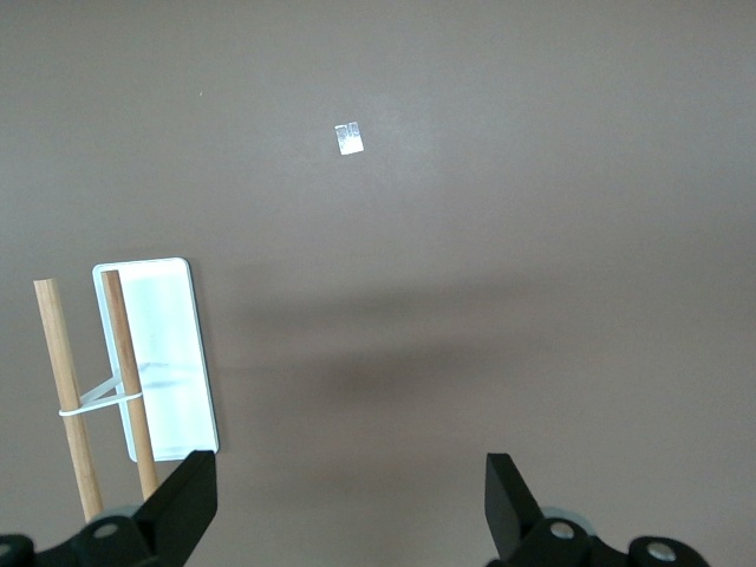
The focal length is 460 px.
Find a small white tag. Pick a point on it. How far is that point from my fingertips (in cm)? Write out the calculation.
Where the fingertips would meet: pixel (352, 461), depth ~ 16.4 cm
Small white tag: pixel (347, 132), depth ~ 48.2 cm
Forward = object depth - fingertip depth = 48.2 - 16.4 = 31.8 cm
Right of the fingertips ~ -2.5 cm
Down from the fingertips ~ -22.6 cm
Straight-line distance = sqrt(forward**2 + right**2 + down**2) = sqrt(31.8**2 + (-2.5)**2 + (-22.6)**2) = 39.1 cm
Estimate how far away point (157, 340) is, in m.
0.521
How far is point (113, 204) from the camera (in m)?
0.497
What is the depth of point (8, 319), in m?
0.520
